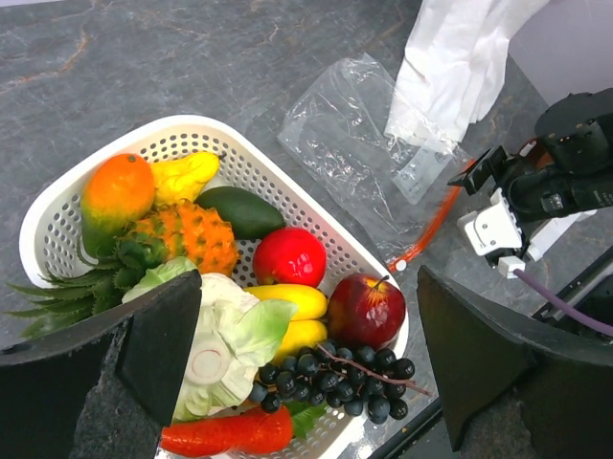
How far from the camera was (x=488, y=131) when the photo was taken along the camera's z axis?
0.677 meters

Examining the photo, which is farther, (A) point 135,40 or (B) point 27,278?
(A) point 135,40

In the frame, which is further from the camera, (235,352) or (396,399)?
(396,399)

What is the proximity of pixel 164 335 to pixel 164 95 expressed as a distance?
18.53 inches

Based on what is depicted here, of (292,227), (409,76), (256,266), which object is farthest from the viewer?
(409,76)

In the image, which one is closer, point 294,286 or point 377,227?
point 294,286

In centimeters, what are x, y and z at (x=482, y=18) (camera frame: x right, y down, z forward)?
(29.3, -36.6, 64.0)

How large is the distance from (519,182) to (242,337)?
33.7cm

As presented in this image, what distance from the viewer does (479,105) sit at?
67.4 centimetres

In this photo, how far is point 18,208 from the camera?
39.9 cm

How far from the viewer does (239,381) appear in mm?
283

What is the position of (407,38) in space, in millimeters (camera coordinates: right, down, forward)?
(180, -362, 701)

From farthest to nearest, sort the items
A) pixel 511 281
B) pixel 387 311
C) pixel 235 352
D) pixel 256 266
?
pixel 511 281 → pixel 256 266 → pixel 387 311 → pixel 235 352

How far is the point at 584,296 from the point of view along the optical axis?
0.600 metres

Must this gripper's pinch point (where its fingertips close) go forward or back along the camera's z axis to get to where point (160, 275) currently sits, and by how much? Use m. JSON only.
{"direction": "forward", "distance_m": 0.129}

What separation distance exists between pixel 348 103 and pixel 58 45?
1.326 ft

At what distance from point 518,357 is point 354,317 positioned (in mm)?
283

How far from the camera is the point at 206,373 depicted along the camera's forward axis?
261mm

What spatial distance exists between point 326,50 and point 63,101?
39.6 centimetres

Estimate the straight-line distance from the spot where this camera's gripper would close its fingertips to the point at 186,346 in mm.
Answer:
51

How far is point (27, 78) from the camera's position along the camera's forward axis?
1.485ft

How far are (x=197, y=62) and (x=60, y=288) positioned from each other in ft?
1.264

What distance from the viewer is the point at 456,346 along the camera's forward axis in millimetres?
109

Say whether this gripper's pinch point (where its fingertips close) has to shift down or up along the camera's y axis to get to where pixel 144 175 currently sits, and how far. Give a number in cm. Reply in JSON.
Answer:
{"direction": "up", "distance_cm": 7.1}

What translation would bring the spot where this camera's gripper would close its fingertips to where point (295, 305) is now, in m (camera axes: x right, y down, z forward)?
(-0.014, 0.052, 0.205)

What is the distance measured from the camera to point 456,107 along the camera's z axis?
64.0cm

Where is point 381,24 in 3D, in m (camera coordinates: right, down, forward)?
(0.130, -0.385, 0.694)
